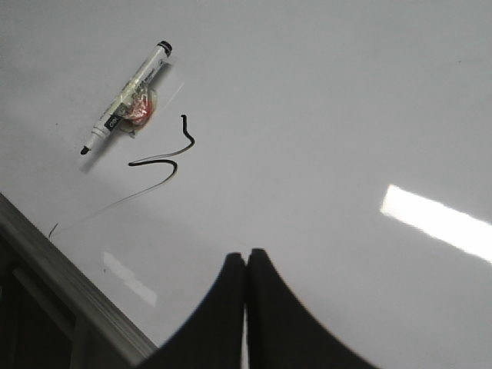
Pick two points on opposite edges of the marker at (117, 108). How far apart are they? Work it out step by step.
True size ≈ 13.6 cm
Edges: (83, 154), (168, 44)
Size in the image = √((168 - 83)² + (154 - 44)²) = 139 px
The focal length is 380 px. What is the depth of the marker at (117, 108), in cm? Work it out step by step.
Distance from the camera = focal length · true size / size in the image = 380 · 13.6 / 139 = 37.2 cm
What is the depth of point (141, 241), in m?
0.298
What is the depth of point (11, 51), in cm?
47.6
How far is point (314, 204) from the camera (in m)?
0.279
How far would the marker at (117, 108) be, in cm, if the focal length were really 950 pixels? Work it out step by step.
Distance from the camera = focal length · true size / size in the image = 950 · 13.6 / 139 = 92.9 cm
